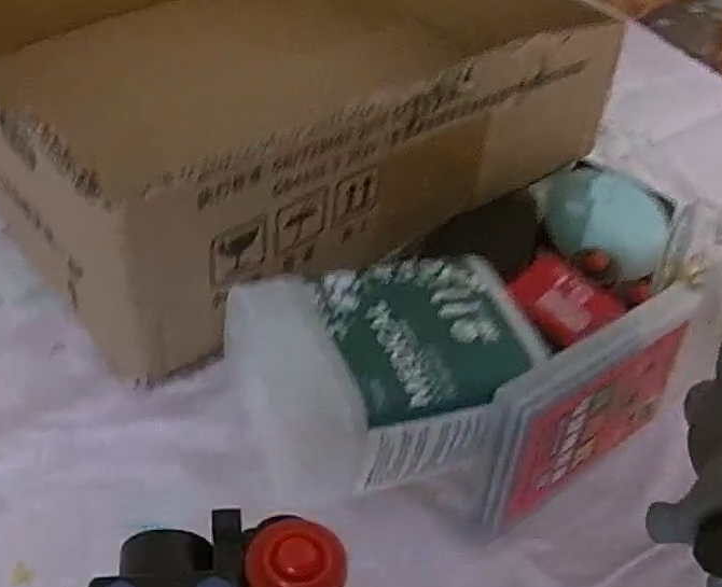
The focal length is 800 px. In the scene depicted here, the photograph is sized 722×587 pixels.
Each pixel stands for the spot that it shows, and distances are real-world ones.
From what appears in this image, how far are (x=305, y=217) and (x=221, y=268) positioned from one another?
32 mm

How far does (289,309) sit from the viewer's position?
0.731 ft

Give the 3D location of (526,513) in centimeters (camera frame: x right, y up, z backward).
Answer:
(5.1, -6.4, -23.0)

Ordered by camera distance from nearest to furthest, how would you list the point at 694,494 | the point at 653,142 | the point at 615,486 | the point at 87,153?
1. the point at 694,494
2. the point at 615,486
3. the point at 87,153
4. the point at 653,142

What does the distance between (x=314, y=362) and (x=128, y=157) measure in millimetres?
155

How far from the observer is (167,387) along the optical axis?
249 millimetres

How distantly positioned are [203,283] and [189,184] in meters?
0.04

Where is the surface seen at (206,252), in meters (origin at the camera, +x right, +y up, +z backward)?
(-0.044, 0.012, -0.226)

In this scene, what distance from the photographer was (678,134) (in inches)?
16.63

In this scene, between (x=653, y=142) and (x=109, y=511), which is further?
(x=653, y=142)

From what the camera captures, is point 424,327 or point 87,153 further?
point 87,153

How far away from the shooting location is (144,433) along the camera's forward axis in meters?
0.23

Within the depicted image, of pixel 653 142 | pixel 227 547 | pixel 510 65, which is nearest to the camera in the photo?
pixel 227 547

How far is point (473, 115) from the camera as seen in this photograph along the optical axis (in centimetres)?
28.3

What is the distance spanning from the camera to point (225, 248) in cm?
23.1

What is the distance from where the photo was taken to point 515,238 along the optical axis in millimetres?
313

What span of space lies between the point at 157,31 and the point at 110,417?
253 millimetres

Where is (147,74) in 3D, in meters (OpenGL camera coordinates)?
(-0.101, 0.110, -0.375)

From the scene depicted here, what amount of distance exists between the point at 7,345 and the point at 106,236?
0.08 m

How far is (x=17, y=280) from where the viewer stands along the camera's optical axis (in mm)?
276

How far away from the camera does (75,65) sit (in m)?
0.38

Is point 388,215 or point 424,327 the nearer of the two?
point 424,327

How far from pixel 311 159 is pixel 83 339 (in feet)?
0.32
